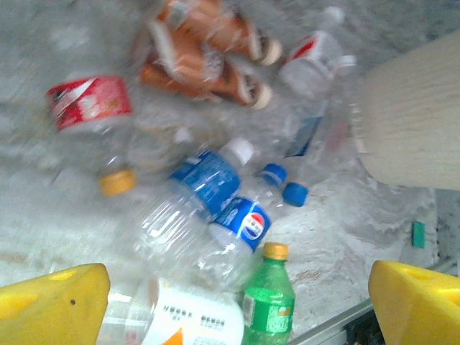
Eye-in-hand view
If the green-printed label @ 269,318 were moved to the other side of the orange-brown bottle @ 192,62, which way would it travel in the picture, left or right? left
From the camera's view, does putting your hand on the right side of the orange-brown bottle @ 192,62 and pushing move the orange-brown bottle @ 192,62 toward the green-printed label @ 269,318? no
Is the red label @ 80,100 closer to the left or right edge of the photo? left
